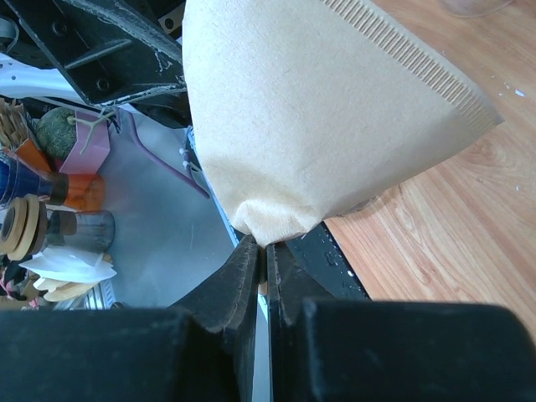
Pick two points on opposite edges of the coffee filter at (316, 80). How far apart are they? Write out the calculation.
Real size ≈ 8.0 cm
Edges: (196, 145), (409, 31)
Apparent size = sqrt((409 - 196)^2 + (145 - 31)^2) = 242 px
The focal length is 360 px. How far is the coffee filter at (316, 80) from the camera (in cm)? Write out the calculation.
Distance = focal length * real size / apparent size = 360 * 8.0 / 242 = 11.9 cm
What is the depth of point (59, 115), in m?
0.769
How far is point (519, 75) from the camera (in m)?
0.294
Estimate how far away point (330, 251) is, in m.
0.393
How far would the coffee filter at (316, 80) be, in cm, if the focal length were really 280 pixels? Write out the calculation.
Distance = focal length * real size / apparent size = 280 * 8.0 / 242 = 9.3 cm
